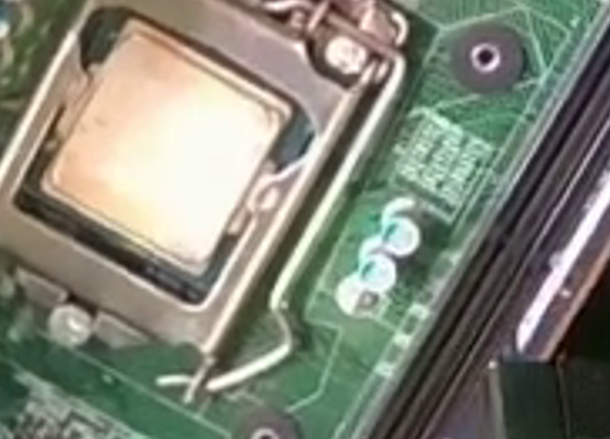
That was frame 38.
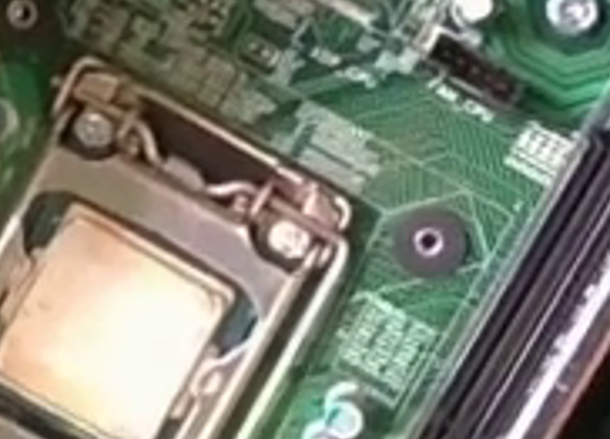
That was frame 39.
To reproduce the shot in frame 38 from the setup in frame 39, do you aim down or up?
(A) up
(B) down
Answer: (B)
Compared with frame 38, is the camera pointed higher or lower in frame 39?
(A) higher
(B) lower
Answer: (A)
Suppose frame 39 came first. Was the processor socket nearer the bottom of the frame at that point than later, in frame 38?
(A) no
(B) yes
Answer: (B)
